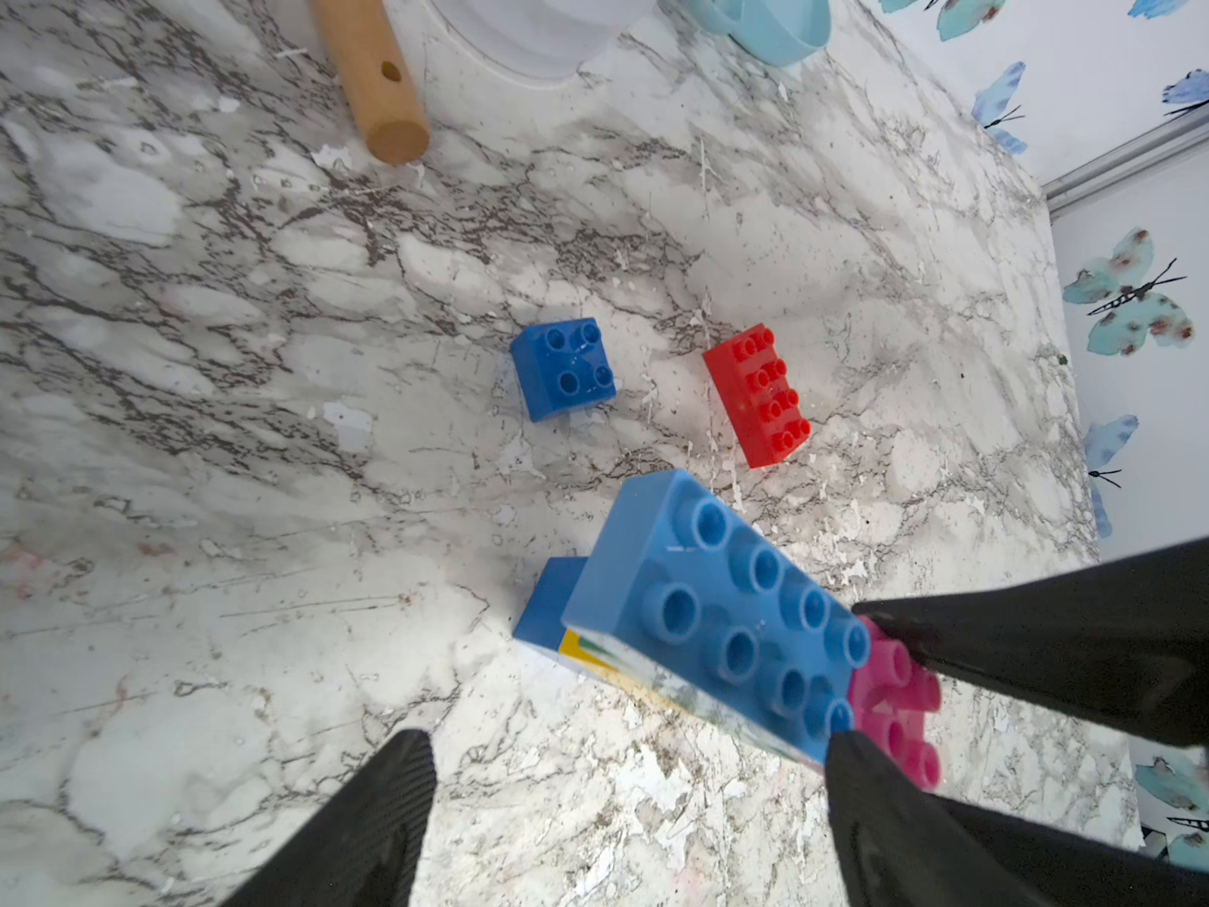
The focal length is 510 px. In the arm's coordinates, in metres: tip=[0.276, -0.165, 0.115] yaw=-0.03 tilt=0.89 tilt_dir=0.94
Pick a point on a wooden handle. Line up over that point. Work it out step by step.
Wooden handle: pixel (374, 86)
Going straight down, the gripper lands at: (457, 675)
Gap right in the image: about -0.048 m
Gap up in the image: about 0.176 m
Image right, in the arm's axes = (cos(yaw), sin(yaw)) = (cos(-0.03), sin(-0.03)) = (1.000, -0.030)
Image up, in the arm's axes = (-sin(yaw), cos(yaw)) = (0.030, 1.000)
Move = gap right * image right + gap up * image up = -0.048 * (1.000, -0.030) + 0.176 * (0.030, 1.000) = (-0.043, 0.177) m
Target = tip + move = (0.276, -0.165) + (-0.043, 0.177) = (0.233, 0.012) m
Length of the move = sqrt((-0.043)^2 + 0.177^2) = 0.182 m
Lined up to begin with (within 0.02 m)? 0.182 >= 0.02, so no
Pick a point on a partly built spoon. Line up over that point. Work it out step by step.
Partly built spoon: pixel (717, 606)
Going straight down, the gripper lands at: (457, 675)
Gap right in the image: about 0.007 m
Gap up in the image: about 0.025 m
Image right, in the arm's axes = (cos(yaw), sin(yaw)) = (cos(-0.03), sin(-0.03)) = (1.000, -0.030)
Image up, in the arm's axes = (-sin(yaw), cos(yaw)) = (0.030, 1.000)
Move = gap right * image right + gap up * image up = 0.007 * (1.000, -0.030) + 0.025 * (0.030, 1.000) = (0.008, 0.025) m
Target = tip + move = (0.276, -0.165) + (0.008, 0.025) = (0.284, -0.140) m
Length of the move = sqrt(0.008^2 + 0.025^2) = 0.026 m
Lined up to begin with (within 0.02 m)? 0.026 >= 0.02, so no
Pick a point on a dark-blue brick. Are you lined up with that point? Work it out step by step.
Dark-blue brick: pixel (564, 368)
Going straight down, the gripper lands at: (457, 675)
Gap right in the image: about 0.028 m
Gap up in the image: about 0.106 m
Image right, in the arm's axes = (cos(yaw), sin(yaw)) = (cos(-0.03), sin(-0.03)) = (1.000, -0.030)
Image up, in the arm's axes = (-sin(yaw), cos(yaw)) = (0.030, 1.000)
Move = gap right * image right + gap up * image up = 0.028 * (1.000, -0.030) + 0.106 * (0.030, 1.000) = (0.031, 0.105) m
Target = tip + move = (0.276, -0.165) + (0.031, 0.105) = (0.307, -0.060) m
Length of the move = sqrt(0.031^2 + 0.105^2) = 0.109 m
Lined up (within 0.02 m)? 0.109 >= 0.02, so no
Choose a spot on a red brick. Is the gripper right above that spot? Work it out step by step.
Red brick: pixel (758, 395)
Going straight down, the gripper lands at: (457, 675)
Gap right in the image: about 0.138 m
Gap up in the image: about 0.117 m
Image right, in the arm's axes = (cos(yaw), sin(yaw)) = (cos(-0.03), sin(-0.03)) = (1.000, -0.030)
Image up, in the arm's axes = (-sin(yaw), cos(yaw)) = (0.030, 1.000)
Move = gap right * image right + gap up * image up = 0.138 * (1.000, -0.030) + 0.117 * (0.030, 1.000) = (0.142, 0.113) m
Target = tip + move = (0.276, -0.165) + (0.142, 0.113) = (0.418, -0.052) m
Length of the move = sqrt(0.142^2 + 0.113^2) = 0.181 m
Lined up (within 0.02 m)? 0.181 >= 0.02, so no
